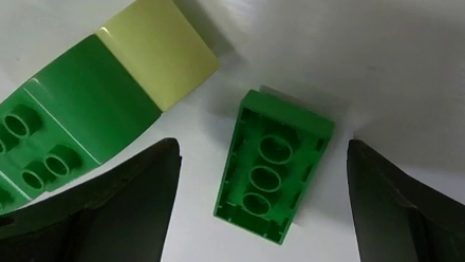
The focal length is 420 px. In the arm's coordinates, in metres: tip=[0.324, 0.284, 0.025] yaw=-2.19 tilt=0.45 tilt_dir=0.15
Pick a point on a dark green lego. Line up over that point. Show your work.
Dark green lego: pixel (81, 109)
Where the gripper would land: (261, 149)
Gap right in the image ≈ -0.039 m
Gap up in the image ≈ 0.031 m
Image right, in the arm's axes = (cos(yaw), sin(yaw)) = (cos(-2.19), sin(-2.19)) = (-0.580, -0.814)
Image up, in the arm's axes = (-sin(yaw), cos(yaw)) = (0.814, -0.580)
Move = gap right × image right + gap up × image up = -0.039 × (-0.580, -0.814) + 0.031 × (0.814, -0.580) = (0.048, 0.014) m
Goal = tip + move = (0.324, 0.284) + (0.048, 0.014) = (0.372, 0.298) m
Distance to move = √(0.048² + 0.014²) = 0.050 m
Already lined up (within 0.02 m)? 0.050 ≥ 0.02, so no
